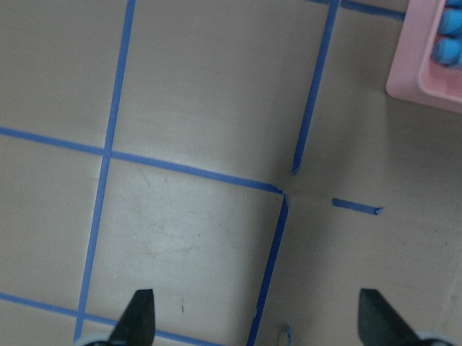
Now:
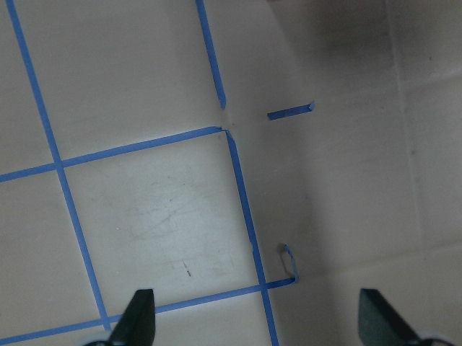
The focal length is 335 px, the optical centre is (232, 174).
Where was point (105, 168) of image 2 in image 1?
[150, 175]
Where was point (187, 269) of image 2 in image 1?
[183, 304]
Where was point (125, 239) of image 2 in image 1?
[137, 250]
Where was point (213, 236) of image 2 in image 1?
[223, 287]
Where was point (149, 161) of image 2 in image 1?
[196, 189]
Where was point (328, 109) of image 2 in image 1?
[393, 220]
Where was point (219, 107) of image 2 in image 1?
[289, 170]
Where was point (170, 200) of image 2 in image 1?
[199, 235]
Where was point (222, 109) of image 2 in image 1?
[292, 174]
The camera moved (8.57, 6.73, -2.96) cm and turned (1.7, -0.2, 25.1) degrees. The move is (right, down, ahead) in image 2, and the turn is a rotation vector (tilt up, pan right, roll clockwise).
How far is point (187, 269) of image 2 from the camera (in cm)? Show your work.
Same point in image 1: (183, 304)
Lens distortion: small
Corrected for the turn = (183, 304) rotated by (-1.7, 0.2, -25.1) degrees = (246, 324)
Disparity in x = 246 − 187 = 59 px
Pixels from centre = 246 − 232 = 14 px
Depth = (focal length × move right − pixels from centre × move ahead) / disparity = (335 × 8.57 − 14 × (-2.96)) / 59 = (2870.95 − (-41.44)) / 59 = 2912.39 / 59 = 49.4 cm
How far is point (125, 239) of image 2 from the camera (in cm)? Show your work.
Same point in image 1: (137, 250)
Lens distortion: small
Corrected for the turn = (137, 250) rotated by (-1.7, 0.2, -25.1) degrees = (181, 293)
Disparity in x = 181 − 125 = 56 px
Pixels from centre = 181 − 232 = -51 px
Depth = (focal length × move right − pixels from centre × move ahead) / disparity = (335 × 8.57 − (-51) × (-2.96)) / 56 = (2870.95 − 150.96) / 56 = 2719.99 / 56 = 48.6 cm
